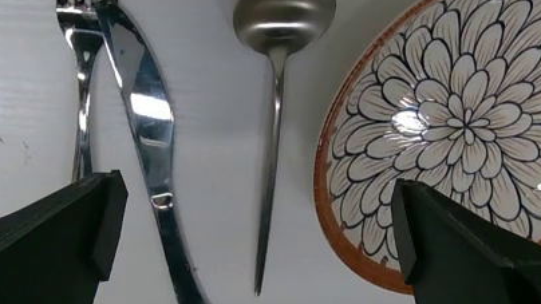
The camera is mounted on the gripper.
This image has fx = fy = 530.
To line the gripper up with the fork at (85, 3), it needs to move 8.0 centimeters to the left.
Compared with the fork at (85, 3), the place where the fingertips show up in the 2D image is lower.
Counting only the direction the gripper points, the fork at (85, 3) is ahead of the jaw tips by 11.0 centimeters.
